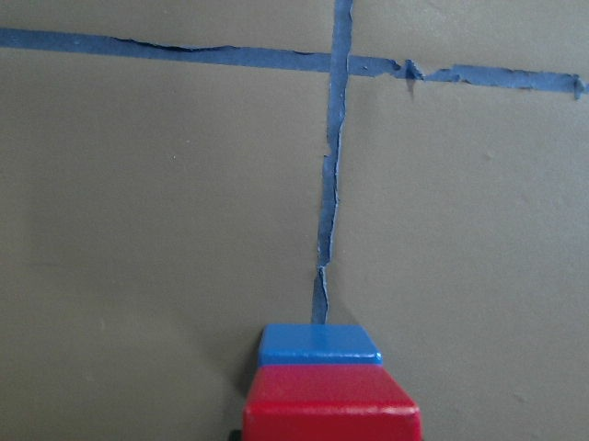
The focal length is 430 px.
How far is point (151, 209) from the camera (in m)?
0.216
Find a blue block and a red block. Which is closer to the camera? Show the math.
Blue block: at (287, 344), depth ≈ 18.1 cm
Red block: at (316, 401), depth ≈ 13.0 cm
Compare the depths: 13.0 < 18.1
Closer: red block
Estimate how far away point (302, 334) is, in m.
0.196
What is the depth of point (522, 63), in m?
0.220
